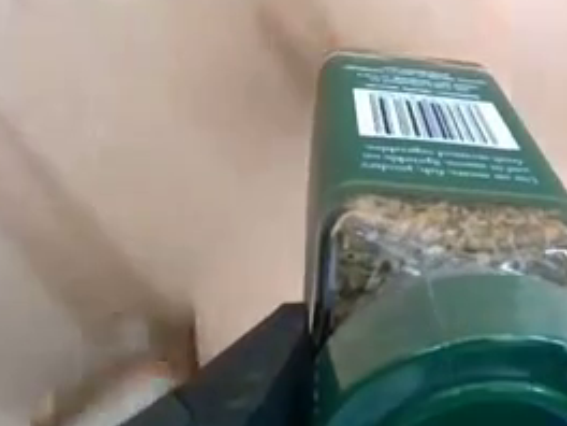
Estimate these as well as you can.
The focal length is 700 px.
Pick the nearer of point (473, 190) and point (149, 418). point (149, 418)
How far is point (149, 418) away from the green-lidded spice jar at pixel (452, 323)? roughly 3.4 cm
Need the closer of the green-lidded spice jar at pixel (452, 323) and point (525, 147) to the camera. the green-lidded spice jar at pixel (452, 323)
Measure the straight-line distance from point (230, 147) to point (473, 190). roughly 12.5 cm
How much more depth does point (316, 57) have than point (432, 330)? roughly 13.2 cm
